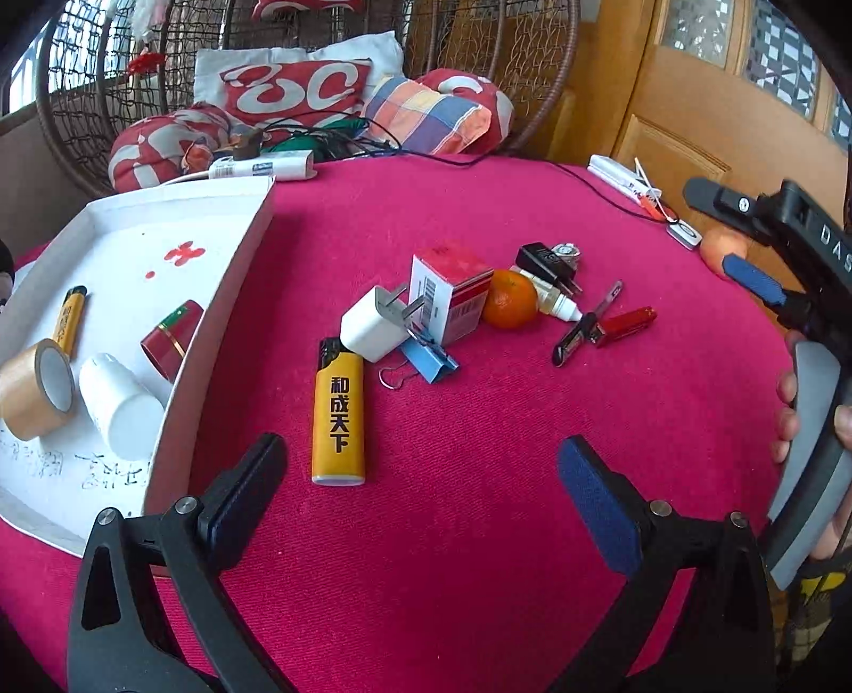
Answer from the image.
Input: How wide is the yellow lighter located at (338, 395), for grasping purposes? Report lengths in mm. No need to be exact. Return JSON.
Output: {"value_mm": 23}
Input: What distance separates the yellow lighter located at (338, 395) from the camera? Report lengths in mm. No need to be exact. Return JSON.
Output: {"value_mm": 150}
Input: From the camera, how far is the orange located at (513, 301)? Report lengths in mm. No need to be exact. Return JSON.
Output: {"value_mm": 191}
